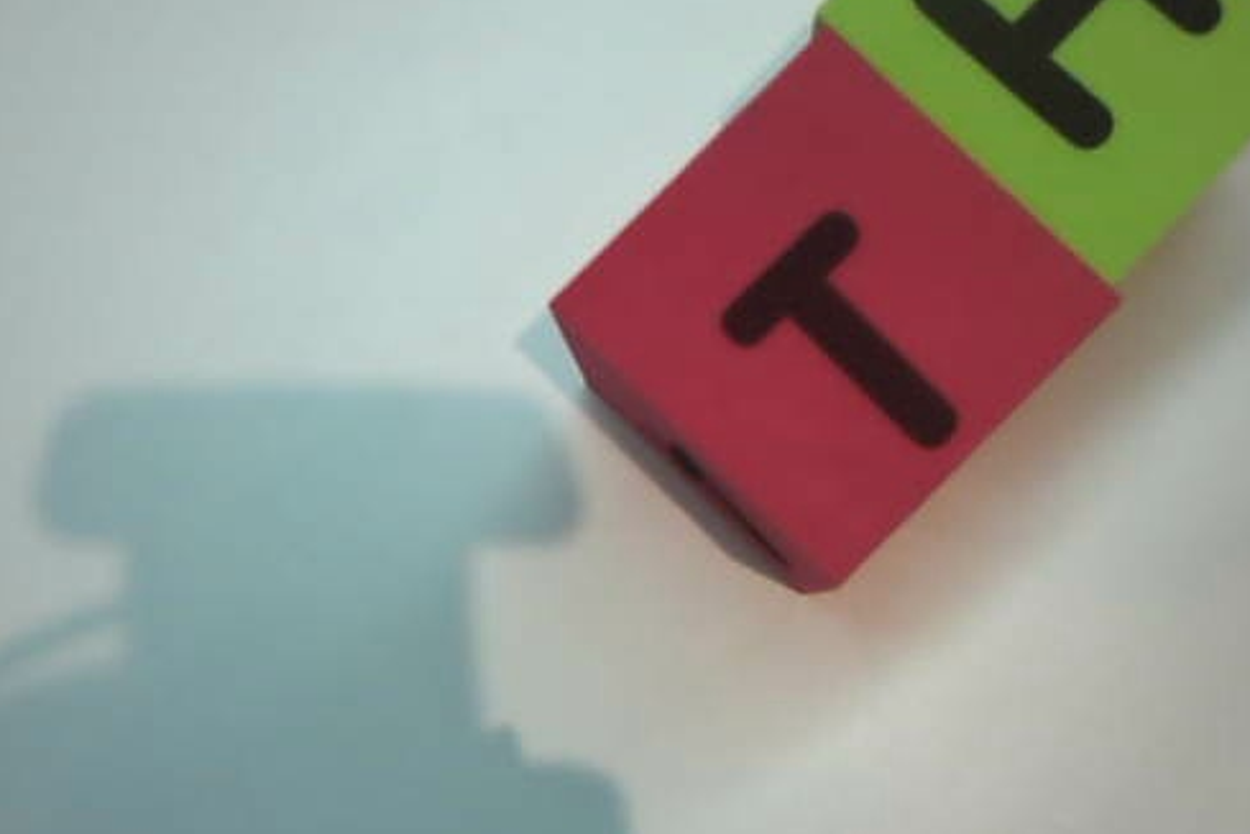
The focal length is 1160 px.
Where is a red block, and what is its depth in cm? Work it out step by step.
Position in the image: (834, 303)
Edge pixels: (684, 173), (967, 451)
Apparent size = sqrt((967 - 684)^2 + (451 - 173)^2) = 397 px
Physical size: about 4.8 cm
Depth = focal length * physical size / apparent size = 1160 * 4.8 / 397 = 14.0 cm
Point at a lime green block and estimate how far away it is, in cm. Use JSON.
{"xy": [1187, 93], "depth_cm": 14.1}
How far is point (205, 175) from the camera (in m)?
0.20
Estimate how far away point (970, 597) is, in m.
0.19
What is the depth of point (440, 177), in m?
0.20
